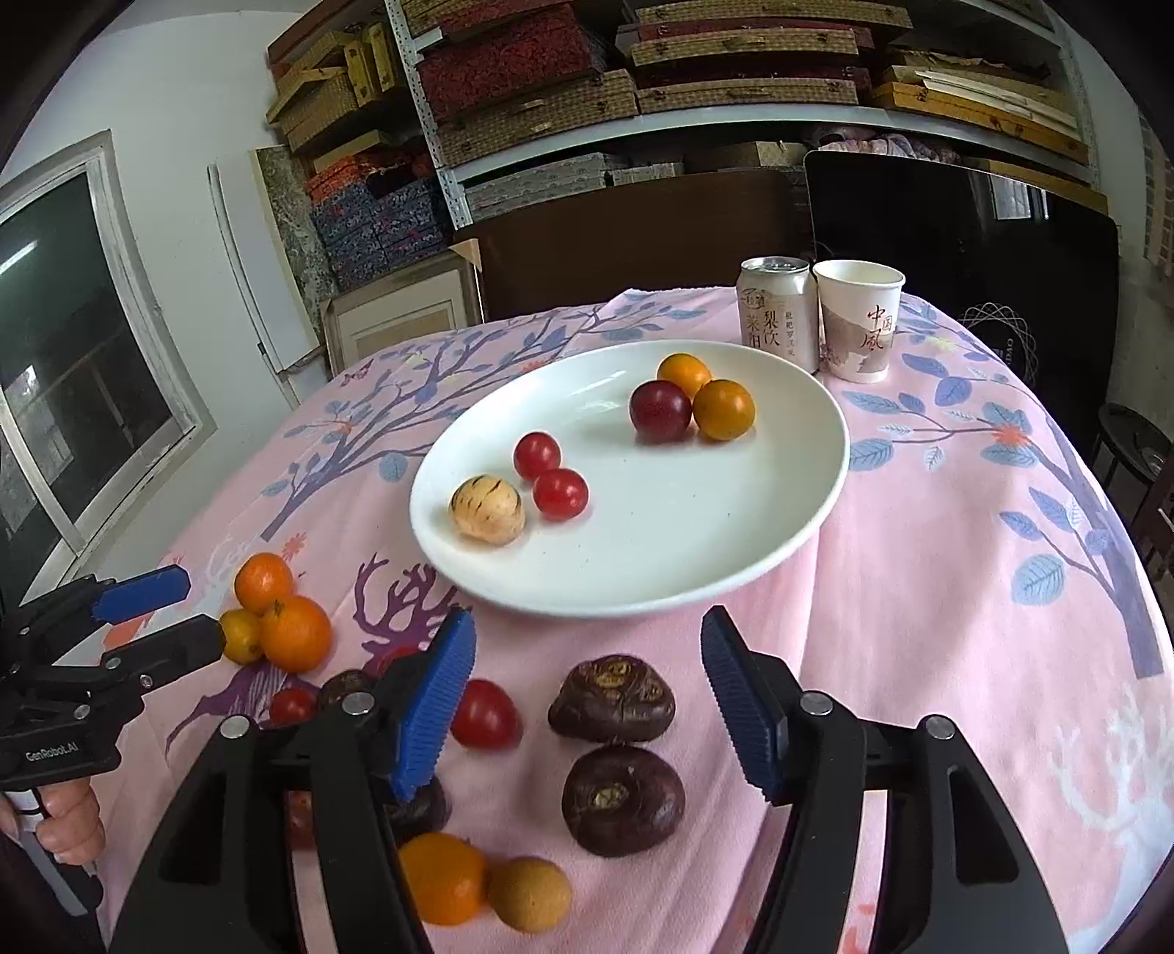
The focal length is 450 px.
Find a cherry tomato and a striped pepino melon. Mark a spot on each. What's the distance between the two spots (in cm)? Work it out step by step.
Cherry tomato: pixel (560, 494), depth ≈ 23.4 cm
Striped pepino melon: pixel (486, 508), depth ≈ 22.2 cm
Offset across the image ≈ 3.7 cm
Depth offset = 23.4 - 22.2 = 1.2 cm
Total distance = √(offset across the image² + depth offset²) = √(3.7² + 1.2²) = 3.9 cm
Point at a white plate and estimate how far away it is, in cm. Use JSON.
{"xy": [822, 485], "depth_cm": 18.8}
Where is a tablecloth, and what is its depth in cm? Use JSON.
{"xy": [954, 588], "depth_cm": 15.0}
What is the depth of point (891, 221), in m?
0.665
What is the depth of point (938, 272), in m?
0.684
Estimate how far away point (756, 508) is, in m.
0.219
